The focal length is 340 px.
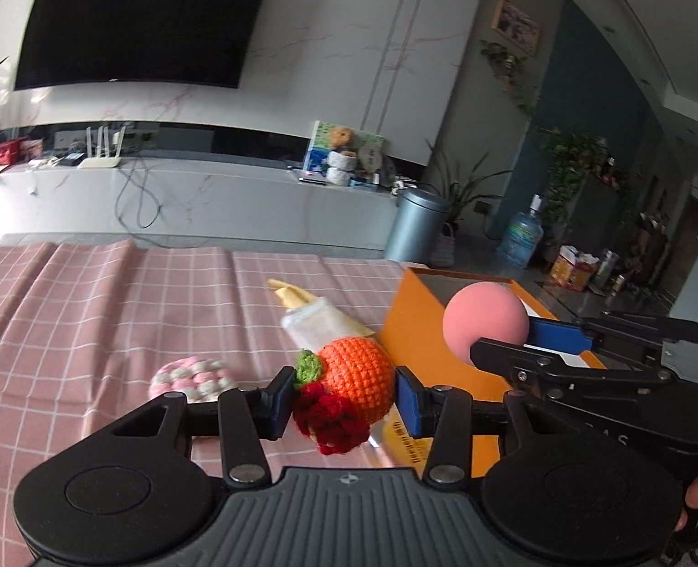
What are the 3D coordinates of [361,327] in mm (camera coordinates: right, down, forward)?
(18, 62, 474)

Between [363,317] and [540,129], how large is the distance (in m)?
2.51

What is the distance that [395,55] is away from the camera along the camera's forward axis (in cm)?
157.2

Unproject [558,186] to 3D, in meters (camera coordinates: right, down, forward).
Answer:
(1.716, -0.815, 2.333)

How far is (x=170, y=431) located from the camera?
0.07 meters

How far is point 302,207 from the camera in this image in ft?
5.33

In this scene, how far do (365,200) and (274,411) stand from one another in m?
1.70

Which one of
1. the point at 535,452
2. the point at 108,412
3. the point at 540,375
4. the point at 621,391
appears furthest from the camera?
the point at 108,412

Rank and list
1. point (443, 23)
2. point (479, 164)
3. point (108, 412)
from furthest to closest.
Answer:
point (479, 164) → point (443, 23) → point (108, 412)

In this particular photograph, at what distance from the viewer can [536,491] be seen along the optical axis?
49 millimetres

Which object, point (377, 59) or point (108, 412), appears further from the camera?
point (377, 59)

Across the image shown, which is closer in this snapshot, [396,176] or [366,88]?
[366,88]

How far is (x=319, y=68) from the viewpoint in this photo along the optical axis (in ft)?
4.92

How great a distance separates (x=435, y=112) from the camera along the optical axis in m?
1.84

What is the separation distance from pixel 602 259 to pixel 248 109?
3.52 meters

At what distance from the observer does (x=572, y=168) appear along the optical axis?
7.220 feet

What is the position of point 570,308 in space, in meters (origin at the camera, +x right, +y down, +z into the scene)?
(1.600, 0.165, 2.077)

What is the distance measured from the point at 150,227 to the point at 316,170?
0.92 meters

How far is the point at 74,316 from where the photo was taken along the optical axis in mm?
333

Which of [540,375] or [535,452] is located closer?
[535,452]

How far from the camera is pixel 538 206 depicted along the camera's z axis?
232.7cm

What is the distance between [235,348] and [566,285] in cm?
284.3

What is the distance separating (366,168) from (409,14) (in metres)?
0.99
